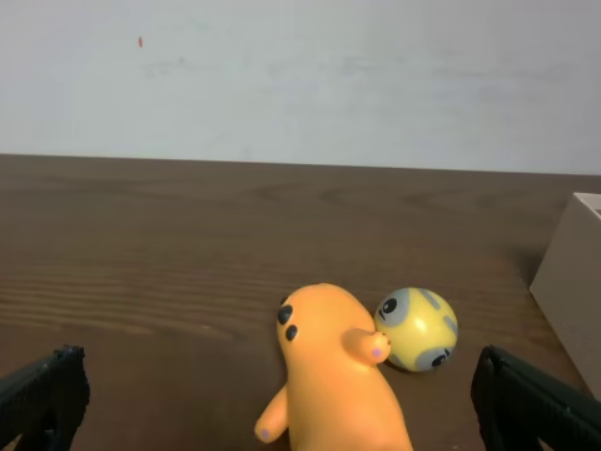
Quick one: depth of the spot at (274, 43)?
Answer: About 524 mm.
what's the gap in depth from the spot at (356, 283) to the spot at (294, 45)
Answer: About 143 mm.
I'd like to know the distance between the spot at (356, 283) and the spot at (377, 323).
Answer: About 83 mm.
